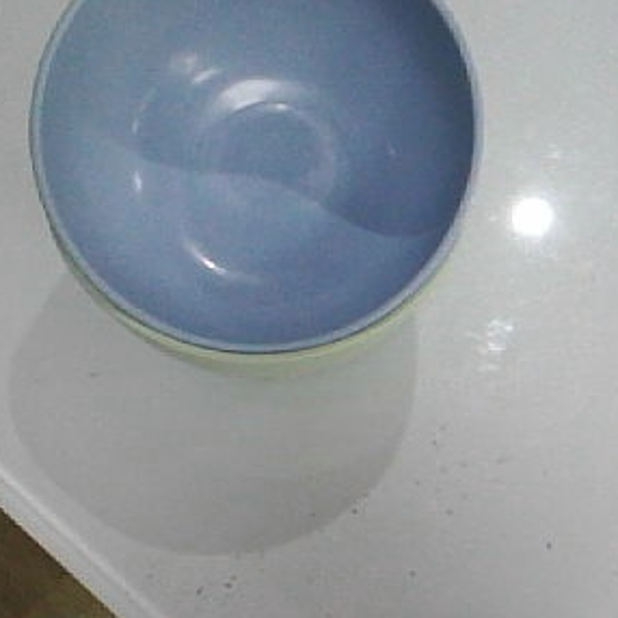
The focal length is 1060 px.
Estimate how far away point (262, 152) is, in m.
0.374
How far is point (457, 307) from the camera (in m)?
0.385
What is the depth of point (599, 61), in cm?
42.5
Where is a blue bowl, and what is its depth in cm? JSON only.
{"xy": [253, 113], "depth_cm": 37.3}
